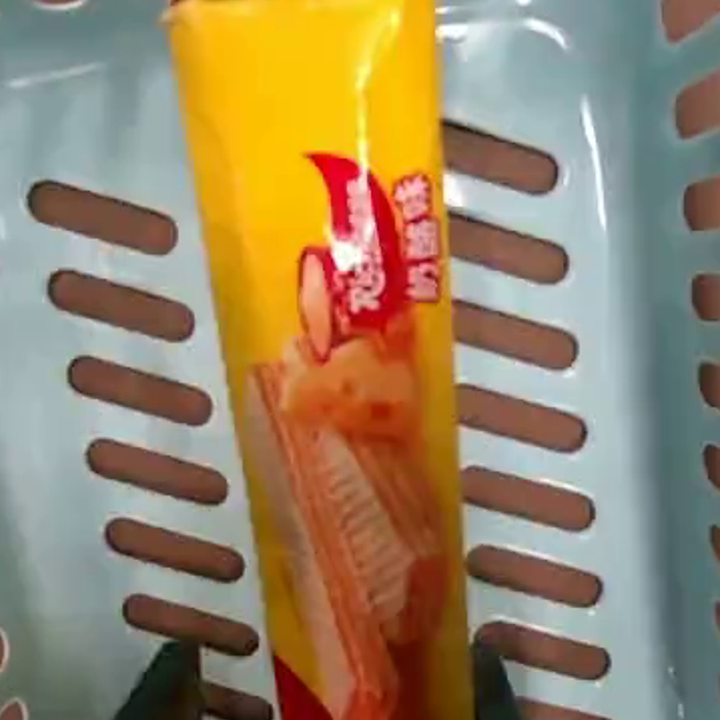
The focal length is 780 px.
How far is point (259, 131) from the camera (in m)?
0.09
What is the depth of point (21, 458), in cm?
19.8
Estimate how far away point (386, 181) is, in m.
0.09
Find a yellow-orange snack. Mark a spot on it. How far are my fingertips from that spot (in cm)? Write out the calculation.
Where the fingertips would meet: at (333, 678), depth ≈ 15.6 cm
Yellow-orange snack: at (329, 398), depth ≈ 9.6 cm
Ahead = object depth − fingertip depth = 9.6 − 15.6 = -6.0 cm
Right of the fingertips ≈ 0.3 cm
Down from the fingertips ≈ -5.4 cm
Total distance = √(ahead² + right² + down²) = √((-6.0)² + 0.3² + (-5.4)²) = 8.1 cm
